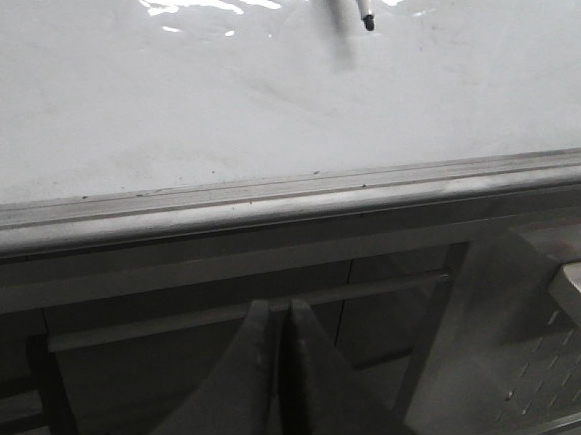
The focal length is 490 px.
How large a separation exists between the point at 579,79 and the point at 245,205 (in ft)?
0.700

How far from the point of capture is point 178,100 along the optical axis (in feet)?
0.725

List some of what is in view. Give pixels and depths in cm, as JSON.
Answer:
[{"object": "ledge", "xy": [261, 211], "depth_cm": 22.6}, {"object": "whiteboard", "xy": [210, 87], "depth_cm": 22.6}]

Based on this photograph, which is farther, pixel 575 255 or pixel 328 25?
pixel 575 255

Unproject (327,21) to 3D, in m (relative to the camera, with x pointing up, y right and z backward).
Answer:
(0.099, 0.019, -0.246)

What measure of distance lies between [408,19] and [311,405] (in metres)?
0.236

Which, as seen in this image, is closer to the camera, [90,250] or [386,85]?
[90,250]

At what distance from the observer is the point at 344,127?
0.802 feet

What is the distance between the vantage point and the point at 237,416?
70 mm

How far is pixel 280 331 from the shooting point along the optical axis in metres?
0.122

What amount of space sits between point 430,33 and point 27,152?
20.6cm

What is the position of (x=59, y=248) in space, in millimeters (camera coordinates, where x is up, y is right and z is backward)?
(-12, -93, -198)

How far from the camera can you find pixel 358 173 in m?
0.245

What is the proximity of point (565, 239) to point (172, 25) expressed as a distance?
326 millimetres

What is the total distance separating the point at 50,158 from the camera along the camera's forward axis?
203mm

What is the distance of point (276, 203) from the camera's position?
22.9 centimetres

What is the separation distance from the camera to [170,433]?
0.214 ft

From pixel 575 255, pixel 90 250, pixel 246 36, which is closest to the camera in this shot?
pixel 90 250
